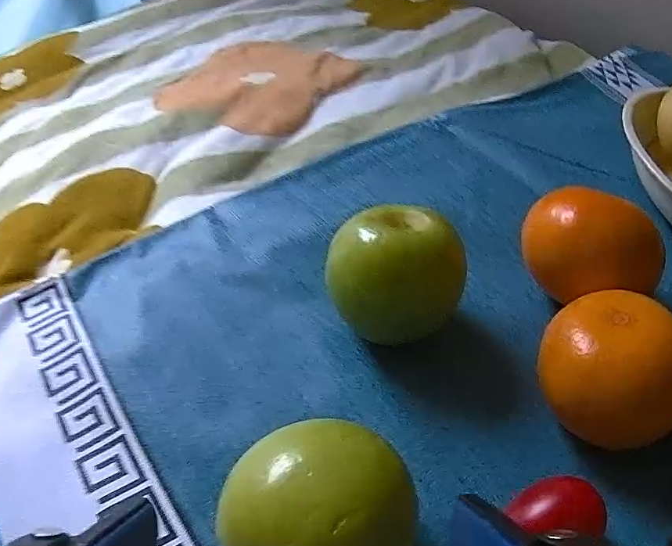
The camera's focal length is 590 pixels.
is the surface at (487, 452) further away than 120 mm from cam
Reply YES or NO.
YES
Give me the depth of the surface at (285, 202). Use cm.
Approximately 29.4 cm.
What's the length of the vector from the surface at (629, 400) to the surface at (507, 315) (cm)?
Just about 7.7 cm.
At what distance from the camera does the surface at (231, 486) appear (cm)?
It's about 12.9 cm away.
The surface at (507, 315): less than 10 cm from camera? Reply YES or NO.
NO
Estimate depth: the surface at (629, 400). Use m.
It's roughly 0.165 m from the lens.
